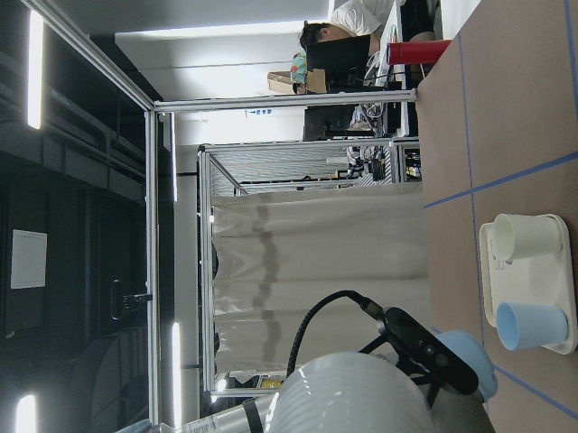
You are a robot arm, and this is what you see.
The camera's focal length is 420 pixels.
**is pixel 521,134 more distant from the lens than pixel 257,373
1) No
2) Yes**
1

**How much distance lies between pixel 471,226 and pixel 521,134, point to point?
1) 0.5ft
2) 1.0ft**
2

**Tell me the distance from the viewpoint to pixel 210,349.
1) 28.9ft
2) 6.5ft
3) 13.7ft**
2

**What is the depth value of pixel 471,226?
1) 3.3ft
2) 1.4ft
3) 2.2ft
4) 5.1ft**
1

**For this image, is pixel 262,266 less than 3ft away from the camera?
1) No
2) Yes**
1

